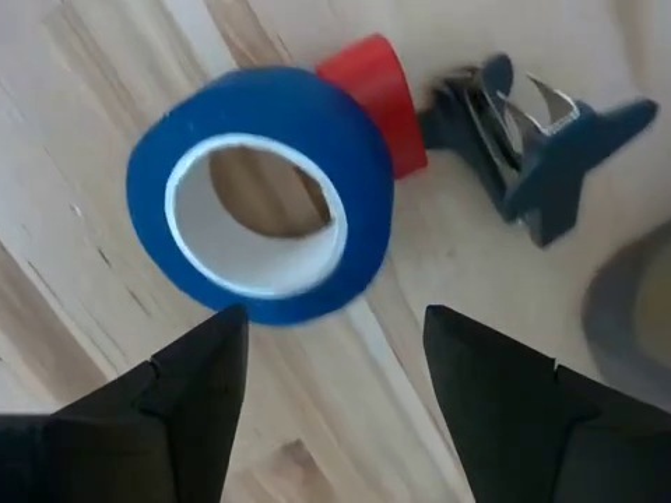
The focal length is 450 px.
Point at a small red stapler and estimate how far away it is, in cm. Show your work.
Pixel: (380, 98)
Endpoints: (345, 47), (424, 152)
Apparent size = sqrt((424 - 345)^2 + (152 - 47)^2) = 131 px
Real size: about 3.5 cm
Distance = focal length * real size / apparent size = 450 * 3.5 / 131 = 12.0 cm
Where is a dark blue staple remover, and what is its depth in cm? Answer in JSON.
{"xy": [534, 140], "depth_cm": 9.9}
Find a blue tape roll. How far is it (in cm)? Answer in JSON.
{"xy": [257, 197], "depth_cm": 14.0}
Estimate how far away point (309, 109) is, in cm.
9.9
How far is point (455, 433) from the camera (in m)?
0.091
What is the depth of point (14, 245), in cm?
13.8
